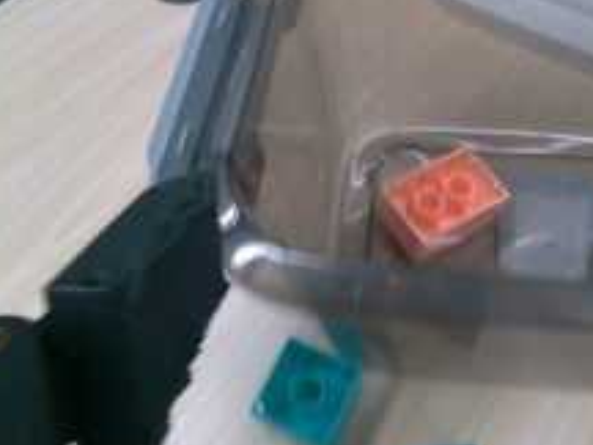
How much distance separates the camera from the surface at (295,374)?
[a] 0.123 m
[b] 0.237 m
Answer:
[b] 0.237 m
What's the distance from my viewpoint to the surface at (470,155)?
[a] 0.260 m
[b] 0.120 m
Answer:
[a] 0.260 m
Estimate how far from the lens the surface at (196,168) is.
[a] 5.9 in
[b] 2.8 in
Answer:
[a] 5.9 in
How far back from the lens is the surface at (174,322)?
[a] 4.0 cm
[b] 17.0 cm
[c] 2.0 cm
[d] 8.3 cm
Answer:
[d] 8.3 cm
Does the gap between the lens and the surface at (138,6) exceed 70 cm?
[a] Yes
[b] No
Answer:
[b] No
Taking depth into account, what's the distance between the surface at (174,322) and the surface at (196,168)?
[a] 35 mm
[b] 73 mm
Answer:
[b] 73 mm
